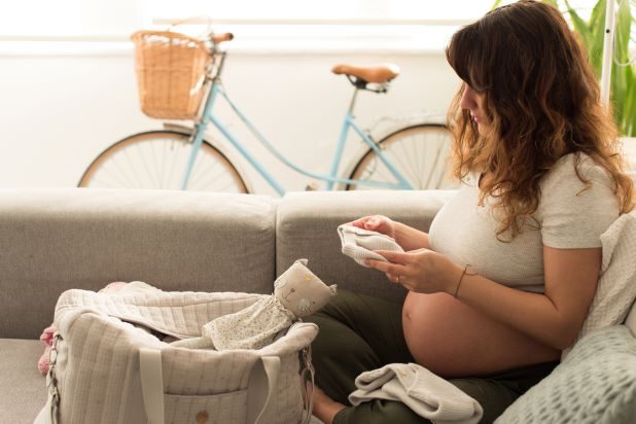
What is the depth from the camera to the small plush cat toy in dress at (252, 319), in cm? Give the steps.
Edges: (177, 346), (307, 260)
True size across the view ≈ 27.3 cm
Size in the image = √((307 − 177)² + (346 − 260)²) = 156 px
Focal length ≈ 760 px
Depth = focal length × true size / size in the image = 760 × 27.3 / 156 = 133.0 cm
